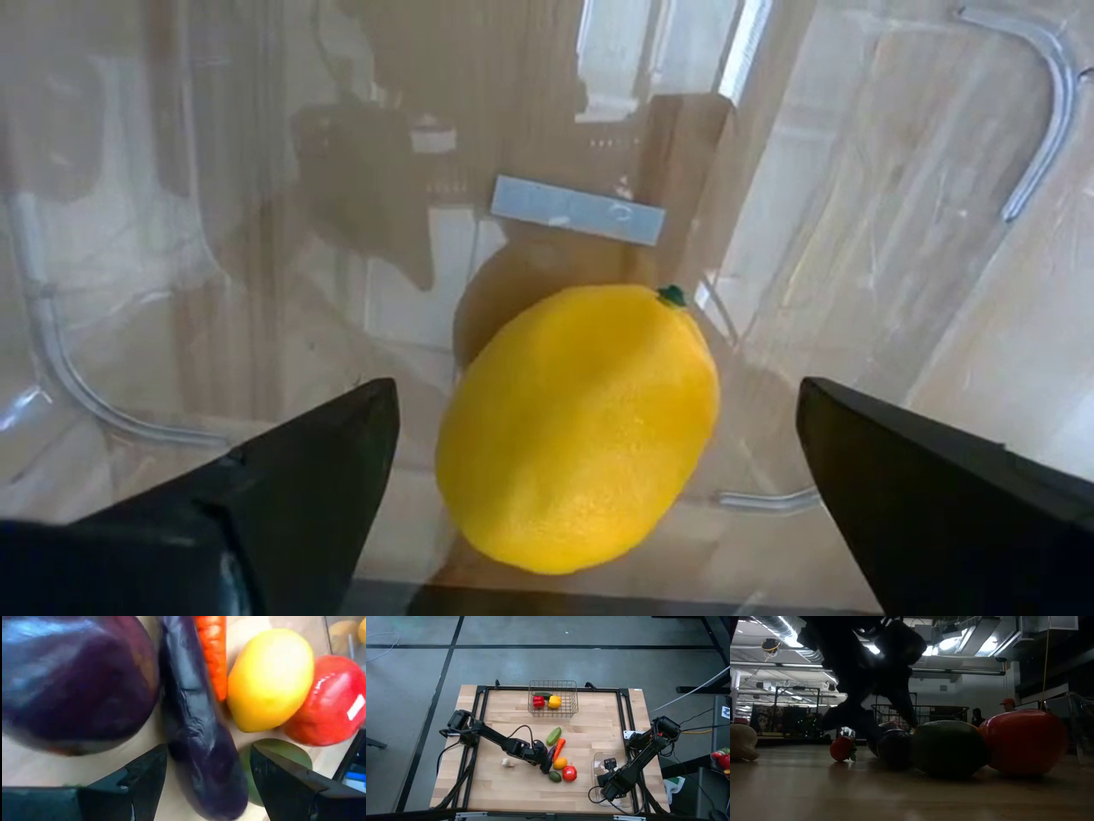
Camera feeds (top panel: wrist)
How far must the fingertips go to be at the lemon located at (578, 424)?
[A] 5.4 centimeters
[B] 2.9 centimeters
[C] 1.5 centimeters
C
